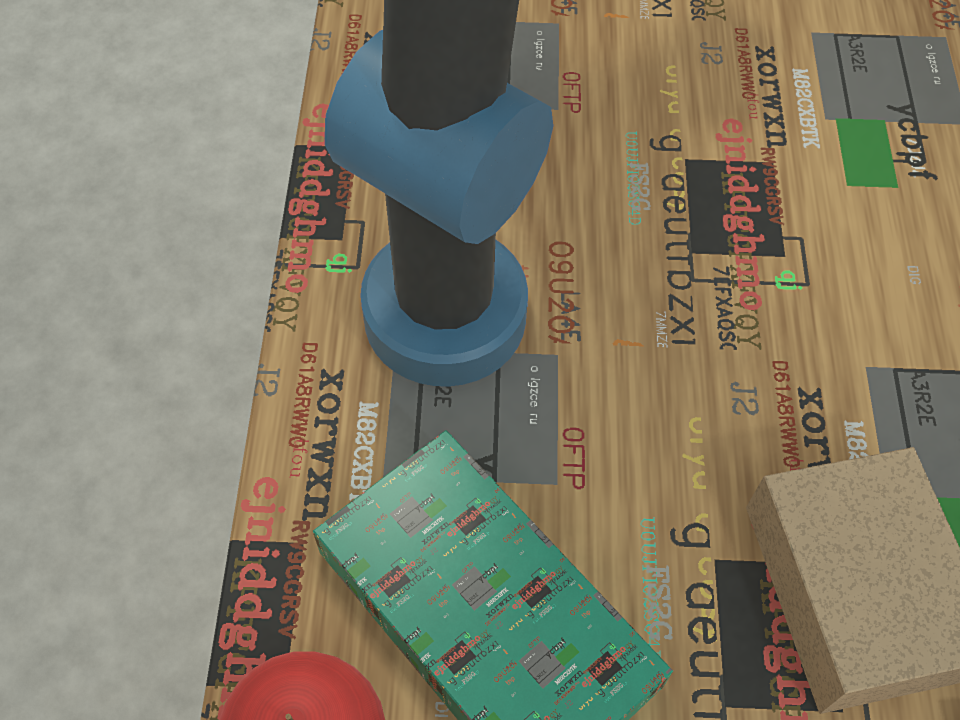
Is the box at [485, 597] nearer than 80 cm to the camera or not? yep
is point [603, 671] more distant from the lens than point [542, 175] nope
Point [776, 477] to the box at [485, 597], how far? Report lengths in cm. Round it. 17
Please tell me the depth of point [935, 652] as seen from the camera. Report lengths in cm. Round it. 54
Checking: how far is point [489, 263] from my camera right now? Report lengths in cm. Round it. 62
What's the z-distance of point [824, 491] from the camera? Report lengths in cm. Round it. 58
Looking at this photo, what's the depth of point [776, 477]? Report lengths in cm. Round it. 59
